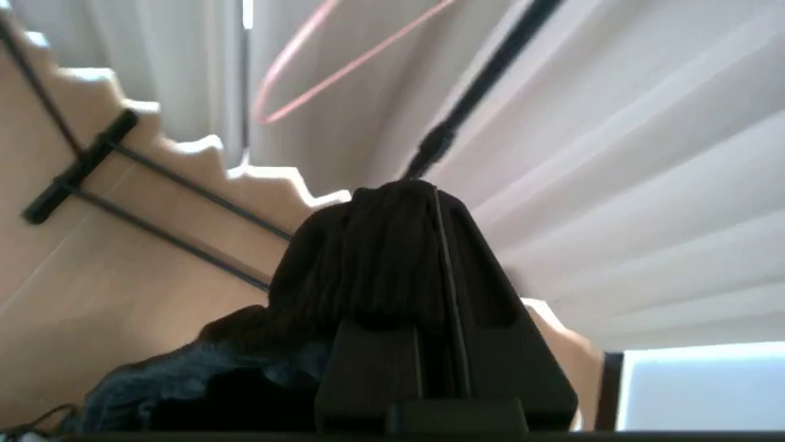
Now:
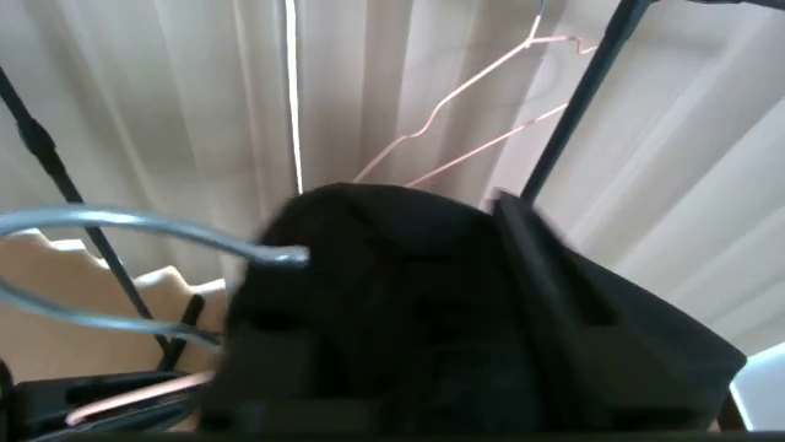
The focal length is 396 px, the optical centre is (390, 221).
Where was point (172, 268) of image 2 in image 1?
[109, 71]
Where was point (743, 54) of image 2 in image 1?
out of view
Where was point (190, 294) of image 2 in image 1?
[122, 106]
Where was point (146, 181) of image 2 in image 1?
out of view
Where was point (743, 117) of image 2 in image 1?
out of view
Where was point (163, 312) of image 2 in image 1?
[90, 113]
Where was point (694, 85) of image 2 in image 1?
[768, 23]
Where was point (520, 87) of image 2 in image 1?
out of view
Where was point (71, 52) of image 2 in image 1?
out of view
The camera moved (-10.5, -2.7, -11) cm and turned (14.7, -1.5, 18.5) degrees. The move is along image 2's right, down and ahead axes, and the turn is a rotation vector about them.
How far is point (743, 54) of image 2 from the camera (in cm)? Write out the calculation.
Match in image 1: out of view, so can't triangulate
Depth by eye ≈ 58.6 cm
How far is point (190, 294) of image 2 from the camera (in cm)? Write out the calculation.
Match in image 1: (122, 106)
Lens distortion: small
Without the rotation = (122, 106) rotated by (-14.7, 1.5, -18.5) degrees = (134, 295)
Parallax in x = 134 - 190 = -56 px
Pixels from centre = 134 - 390 = -256 px
Depth = (focal length * move right - pixels from centre * move ahead) / parallax = (396 * (-10.5) - (-256) * (-11)) / (-56) = (-4158 - 2816) / (-56) = -6974 / (-56) = 124.5 cm
